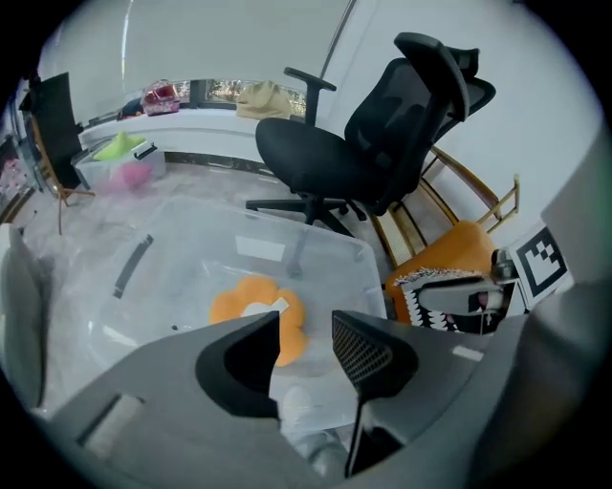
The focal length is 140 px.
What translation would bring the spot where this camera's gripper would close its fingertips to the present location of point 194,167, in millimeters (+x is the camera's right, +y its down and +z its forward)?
(-894, -659, 797)

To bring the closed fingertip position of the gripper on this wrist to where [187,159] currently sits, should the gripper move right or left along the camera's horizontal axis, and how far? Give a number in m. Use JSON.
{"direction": "left", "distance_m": 0.966}

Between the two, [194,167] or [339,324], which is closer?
[339,324]

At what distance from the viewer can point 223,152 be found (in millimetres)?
904

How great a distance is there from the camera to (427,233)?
926 mm

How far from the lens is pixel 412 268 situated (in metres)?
0.440

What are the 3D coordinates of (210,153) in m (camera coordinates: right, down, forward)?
(-0.730, -0.695, 0.888)

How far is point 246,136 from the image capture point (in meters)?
0.835

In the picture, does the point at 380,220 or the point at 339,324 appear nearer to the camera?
the point at 339,324

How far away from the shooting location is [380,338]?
0.167ft

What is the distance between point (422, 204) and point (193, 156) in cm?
190.3

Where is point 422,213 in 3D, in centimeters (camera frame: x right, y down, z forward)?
(97.1, -25.1, 100.8)

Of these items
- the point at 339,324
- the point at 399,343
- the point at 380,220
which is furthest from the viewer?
the point at 380,220

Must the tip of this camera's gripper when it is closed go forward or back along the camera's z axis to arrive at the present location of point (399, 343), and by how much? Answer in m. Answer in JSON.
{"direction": "back", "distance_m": 0.066}

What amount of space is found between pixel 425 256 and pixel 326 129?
0.890 m

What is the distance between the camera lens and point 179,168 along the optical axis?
0.859 m

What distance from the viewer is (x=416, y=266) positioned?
42.4 centimetres

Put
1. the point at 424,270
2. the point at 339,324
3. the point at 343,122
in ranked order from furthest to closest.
the point at 343,122
the point at 424,270
the point at 339,324

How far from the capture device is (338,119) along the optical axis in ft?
2.379

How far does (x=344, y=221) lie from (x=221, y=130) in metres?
1.095

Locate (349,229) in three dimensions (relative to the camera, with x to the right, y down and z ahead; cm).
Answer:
(29.9, -9.4, 96.7)

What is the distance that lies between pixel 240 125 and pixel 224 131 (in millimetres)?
129

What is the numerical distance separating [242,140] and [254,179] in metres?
0.297

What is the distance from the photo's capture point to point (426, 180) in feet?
2.951

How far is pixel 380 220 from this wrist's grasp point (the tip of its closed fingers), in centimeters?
111.5

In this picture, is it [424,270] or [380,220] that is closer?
[424,270]

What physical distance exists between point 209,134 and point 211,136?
0.020 metres
